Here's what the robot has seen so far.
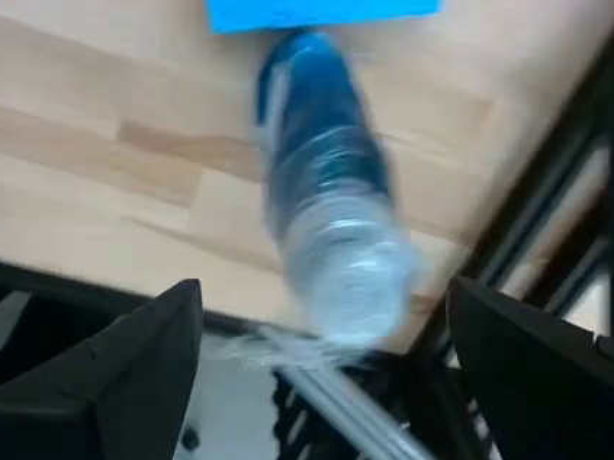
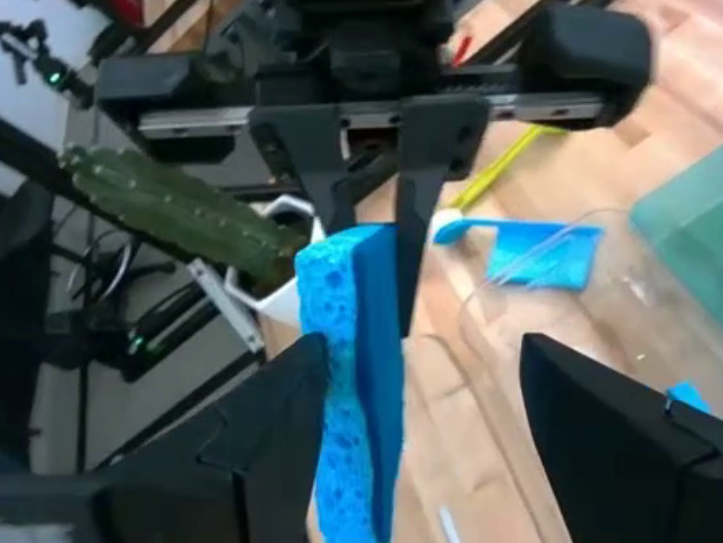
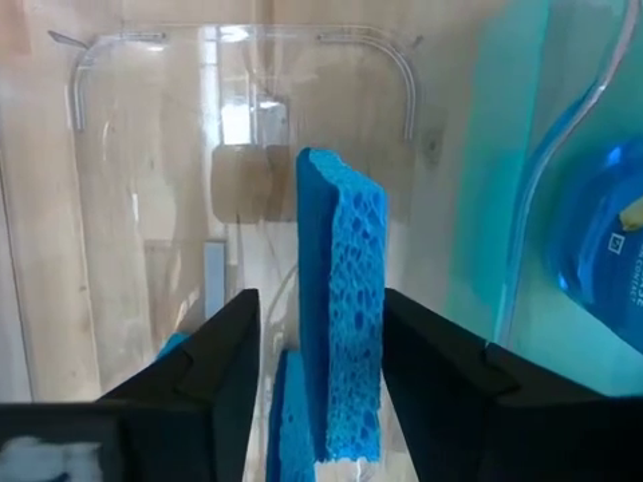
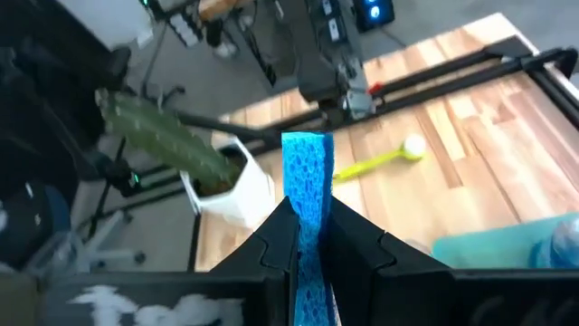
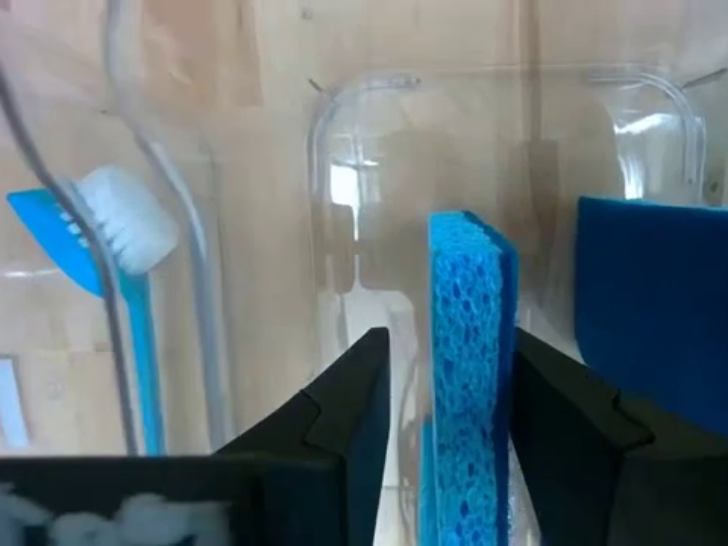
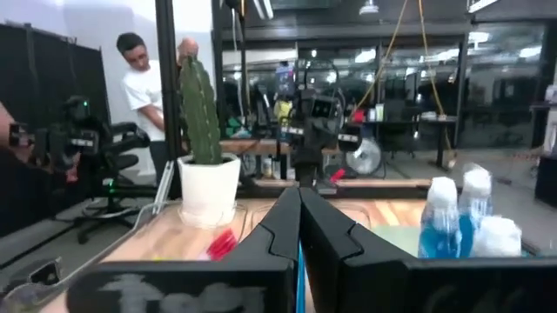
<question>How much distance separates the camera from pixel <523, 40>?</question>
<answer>440.3 centimetres.</answer>
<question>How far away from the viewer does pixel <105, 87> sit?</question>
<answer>334.0 centimetres.</answer>
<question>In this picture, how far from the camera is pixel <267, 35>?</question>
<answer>452.4 centimetres.</answer>
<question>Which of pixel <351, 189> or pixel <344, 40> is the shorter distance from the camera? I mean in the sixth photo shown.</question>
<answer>Pixel <351, 189>.</answer>
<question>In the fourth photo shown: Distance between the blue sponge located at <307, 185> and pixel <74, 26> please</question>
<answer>383.6 centimetres.</answer>
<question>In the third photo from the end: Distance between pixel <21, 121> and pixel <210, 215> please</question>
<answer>252.6 centimetres.</answer>
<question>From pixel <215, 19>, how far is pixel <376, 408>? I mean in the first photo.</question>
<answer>23.2 centimetres.</answer>
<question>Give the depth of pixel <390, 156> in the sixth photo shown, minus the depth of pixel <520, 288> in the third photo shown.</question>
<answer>485.0 centimetres.</answer>
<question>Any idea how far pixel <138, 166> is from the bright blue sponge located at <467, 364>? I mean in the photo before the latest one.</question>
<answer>16.0 centimetres.</answer>
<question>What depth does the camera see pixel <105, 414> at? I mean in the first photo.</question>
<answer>6.0 centimetres.</answer>
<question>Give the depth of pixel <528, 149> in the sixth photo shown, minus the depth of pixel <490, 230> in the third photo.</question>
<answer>453.6 centimetres.</answer>
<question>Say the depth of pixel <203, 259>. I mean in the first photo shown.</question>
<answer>28.7 centimetres.</answer>
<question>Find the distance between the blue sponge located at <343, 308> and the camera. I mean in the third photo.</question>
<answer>8.9 centimetres.</answer>
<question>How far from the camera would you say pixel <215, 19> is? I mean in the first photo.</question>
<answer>20.5 centimetres.</answer>
